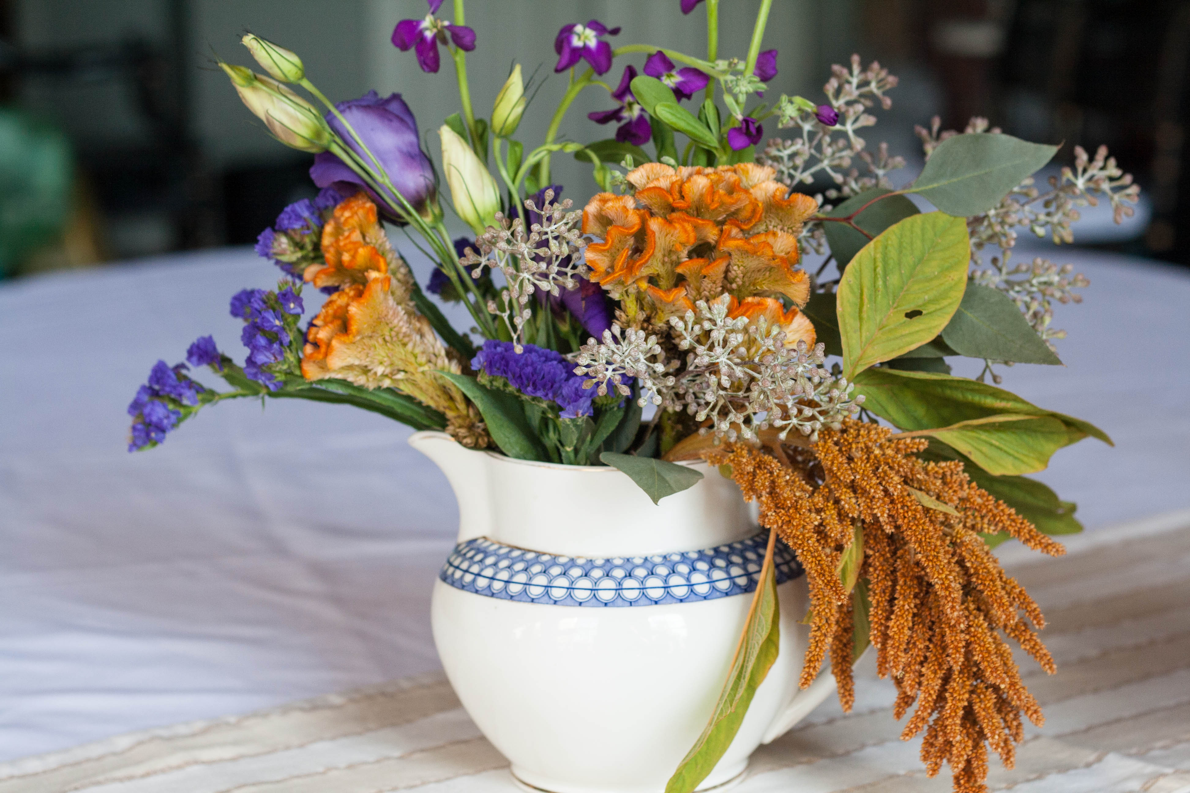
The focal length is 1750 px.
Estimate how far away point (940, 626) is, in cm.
53.5
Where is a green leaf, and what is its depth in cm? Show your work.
Location: (972, 418)
Edges: (856, 383), (1108, 442)
Size in pixels = sqrt((1108 - 856)^2 + (442 - 383)^2) = 259 px
True size ≈ 8.2 cm
Depth = focal length * true size / size in pixels = 1750 * 8.2 / 259 = 55.4 cm
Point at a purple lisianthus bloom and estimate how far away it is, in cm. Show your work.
Location: (387, 150)
Edges: (338, 104), (424, 207)
Size in pixels = sqrt((424 - 338)^2 + (207 - 104)^2) = 134 px
True size ≈ 4.3 cm
Depth = focal length * true size / size in pixels = 1750 * 4.3 / 134 = 56.2 cm
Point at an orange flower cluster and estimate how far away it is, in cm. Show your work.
Location: (702, 244)
Edges: (583, 227), (800, 256)
Size in pixels = sqrt((800 - 583)^2 + (256 - 227)^2) = 219 px
True size ≈ 6.6 cm
Depth = focal length * true size / size in pixels = 1750 * 6.6 / 219 = 52.7 cm
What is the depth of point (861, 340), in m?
0.545
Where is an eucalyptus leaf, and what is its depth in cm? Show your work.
Location: (901, 289)
Edges: (843, 370), (956, 218)
Size in pixels = sqrt((956 - 843)^2 + (370 - 218)^2) = 189 px
True size ≈ 5.9 cm
Depth = focal length * true size / size in pixels = 1750 * 5.9 / 189 = 54.6 cm
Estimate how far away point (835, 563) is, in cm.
53.9
